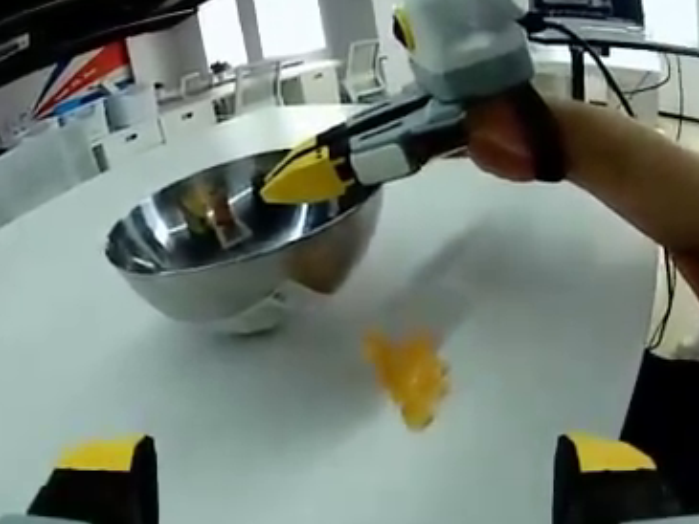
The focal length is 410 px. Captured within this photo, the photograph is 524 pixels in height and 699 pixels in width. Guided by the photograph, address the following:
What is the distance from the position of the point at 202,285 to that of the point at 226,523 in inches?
4.64

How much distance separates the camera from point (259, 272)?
0.639 feet

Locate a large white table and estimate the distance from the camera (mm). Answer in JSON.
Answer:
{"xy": [537, 262], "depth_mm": 292}

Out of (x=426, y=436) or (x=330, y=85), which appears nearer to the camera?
(x=426, y=436)

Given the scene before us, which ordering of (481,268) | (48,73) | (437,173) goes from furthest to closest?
(48,73) → (437,173) → (481,268)

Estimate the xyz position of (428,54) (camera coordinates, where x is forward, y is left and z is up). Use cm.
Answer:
(20.2, -4.3, 11.6)

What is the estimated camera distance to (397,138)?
216mm

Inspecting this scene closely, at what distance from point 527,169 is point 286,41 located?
5637 mm

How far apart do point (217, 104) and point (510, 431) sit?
271.0 cm

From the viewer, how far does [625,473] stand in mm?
68

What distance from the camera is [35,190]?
1.22 meters

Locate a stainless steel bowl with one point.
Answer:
(234, 247)

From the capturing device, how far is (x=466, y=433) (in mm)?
183

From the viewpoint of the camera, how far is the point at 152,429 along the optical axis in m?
0.21

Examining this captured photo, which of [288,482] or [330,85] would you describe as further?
[330,85]

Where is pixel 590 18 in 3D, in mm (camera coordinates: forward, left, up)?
(645, -522, 526)

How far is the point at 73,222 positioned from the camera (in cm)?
62.7

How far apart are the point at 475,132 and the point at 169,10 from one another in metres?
7.05

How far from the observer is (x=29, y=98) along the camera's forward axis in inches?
191.51

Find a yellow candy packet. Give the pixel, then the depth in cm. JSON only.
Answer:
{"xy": [405, 375], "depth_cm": 22.2}
